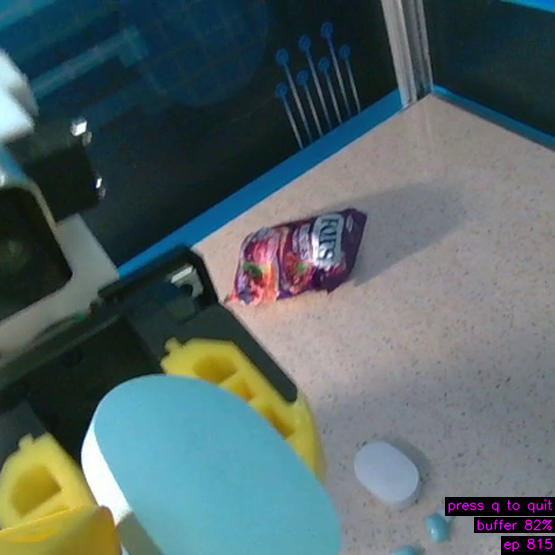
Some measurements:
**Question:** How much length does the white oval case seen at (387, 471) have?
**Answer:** 62 mm

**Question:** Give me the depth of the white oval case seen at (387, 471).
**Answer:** 437 mm

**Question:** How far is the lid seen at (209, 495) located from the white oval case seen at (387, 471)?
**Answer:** 349 mm

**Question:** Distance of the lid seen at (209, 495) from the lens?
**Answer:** 103 mm

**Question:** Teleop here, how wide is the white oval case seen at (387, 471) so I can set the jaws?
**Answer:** 43 mm

